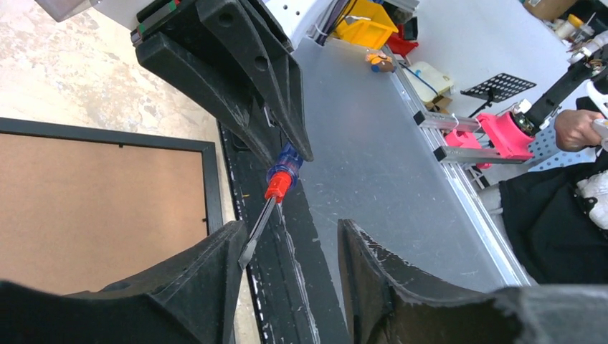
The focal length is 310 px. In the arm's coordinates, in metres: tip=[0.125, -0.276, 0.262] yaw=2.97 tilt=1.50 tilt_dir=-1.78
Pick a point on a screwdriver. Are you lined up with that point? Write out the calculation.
Screwdriver: pixel (282, 175)
Where the gripper would land, going straight down: (204, 327)
Gap right in the image ~ 0.002 m
Gap up in the image ~ 0.049 m
Image right, in the arm's axes = (cos(yaw), sin(yaw)) = (cos(2.97), sin(2.97)) = (-0.985, 0.171)
Image up, in the arm's axes = (-sin(yaw), cos(yaw)) = (-0.171, -0.985)
Move = gap right * image right + gap up * image up = 0.002 * (-0.985, 0.171) + 0.049 * (-0.171, -0.985) = (-0.010, -0.048) m
Target = tip + move = (0.125, -0.276) + (-0.010, -0.048) = (0.115, -0.324) m
Distance to move = sqrt((-0.010)**2 + (-0.048)**2) = 0.049 m
Lined up (within 0.02 m)? 0.049 >= 0.02, so no
